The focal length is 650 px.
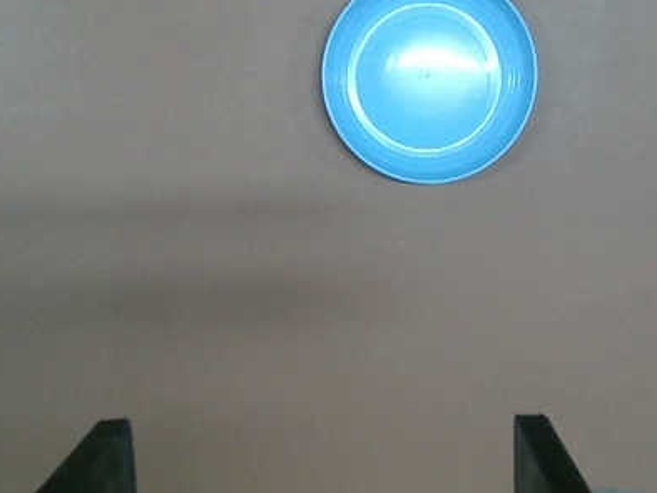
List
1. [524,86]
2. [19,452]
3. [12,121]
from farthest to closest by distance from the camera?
[19,452], [12,121], [524,86]

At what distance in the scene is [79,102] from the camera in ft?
2.045

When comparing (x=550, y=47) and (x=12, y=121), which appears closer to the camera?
(x=550, y=47)

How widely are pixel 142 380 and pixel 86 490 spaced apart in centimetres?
57.3

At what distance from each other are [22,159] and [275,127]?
248 millimetres

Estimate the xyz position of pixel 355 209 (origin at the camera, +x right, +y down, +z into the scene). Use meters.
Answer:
(0.027, -0.037, 0.630)

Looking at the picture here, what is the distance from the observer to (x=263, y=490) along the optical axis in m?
0.698

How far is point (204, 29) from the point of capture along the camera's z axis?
0.602 meters

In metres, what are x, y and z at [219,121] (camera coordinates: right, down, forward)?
(-0.104, -0.121, 0.620)

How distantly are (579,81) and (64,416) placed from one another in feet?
2.014

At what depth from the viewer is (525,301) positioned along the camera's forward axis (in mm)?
639

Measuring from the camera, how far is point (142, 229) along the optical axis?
2.121 feet

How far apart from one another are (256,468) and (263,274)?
20.6 centimetres

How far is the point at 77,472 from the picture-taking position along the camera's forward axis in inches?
5.14

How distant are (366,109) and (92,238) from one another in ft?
0.975

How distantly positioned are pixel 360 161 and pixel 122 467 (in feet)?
1.619

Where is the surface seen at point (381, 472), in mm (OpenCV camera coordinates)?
(56, 232, 686)

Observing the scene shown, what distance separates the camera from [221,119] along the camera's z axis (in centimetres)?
61.9

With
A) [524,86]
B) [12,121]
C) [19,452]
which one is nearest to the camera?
[524,86]

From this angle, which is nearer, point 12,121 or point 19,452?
point 12,121

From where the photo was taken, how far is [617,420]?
0.660m

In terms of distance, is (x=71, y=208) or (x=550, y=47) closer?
(x=550, y=47)

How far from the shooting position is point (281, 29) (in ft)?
1.962
